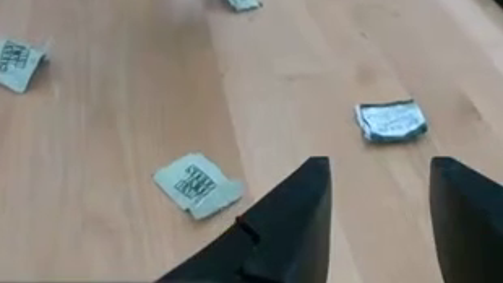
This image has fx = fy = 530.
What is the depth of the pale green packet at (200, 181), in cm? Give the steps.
True span ≈ 3.2 cm
Edges: (178, 204), (216, 166)
Apparent span = √((216 - 178)² + (204 - 166)²) = 54 px
Depth = focal length · true span / apparent span = 530 · 3.2 / 54 = 31.4 cm
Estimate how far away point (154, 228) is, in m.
0.29
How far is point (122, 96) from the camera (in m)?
0.37
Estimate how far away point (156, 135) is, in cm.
34.1
